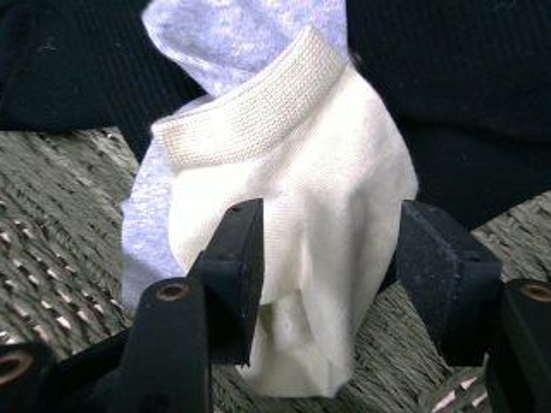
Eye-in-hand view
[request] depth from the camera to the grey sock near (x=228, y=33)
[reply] 0.129 m from the camera.
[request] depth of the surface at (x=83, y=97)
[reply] 0.167 m from the camera.
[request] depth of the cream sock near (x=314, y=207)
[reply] 0.120 m from the camera.
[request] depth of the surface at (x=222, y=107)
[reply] 0.117 m from the camera.
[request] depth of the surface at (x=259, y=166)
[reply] 0.123 m from the camera.
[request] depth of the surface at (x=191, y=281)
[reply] 0.075 m from the camera.
